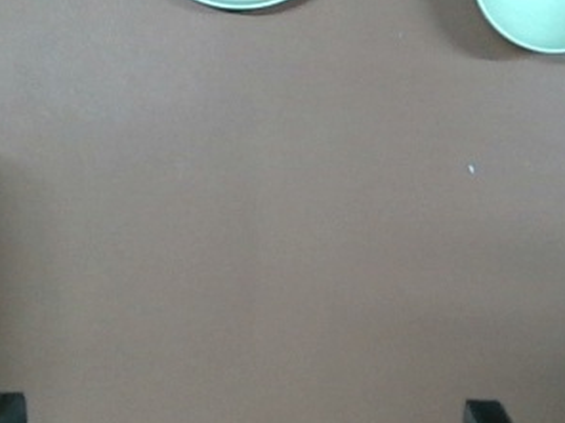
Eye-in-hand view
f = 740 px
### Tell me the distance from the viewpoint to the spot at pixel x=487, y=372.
0.667 m

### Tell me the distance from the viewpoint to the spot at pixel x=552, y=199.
0.650 m

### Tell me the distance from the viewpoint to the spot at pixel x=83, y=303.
0.673 m

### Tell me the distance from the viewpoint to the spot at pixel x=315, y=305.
0.666 m

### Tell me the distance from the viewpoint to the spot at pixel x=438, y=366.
0.668 m

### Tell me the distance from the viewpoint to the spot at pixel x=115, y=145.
0.658 m

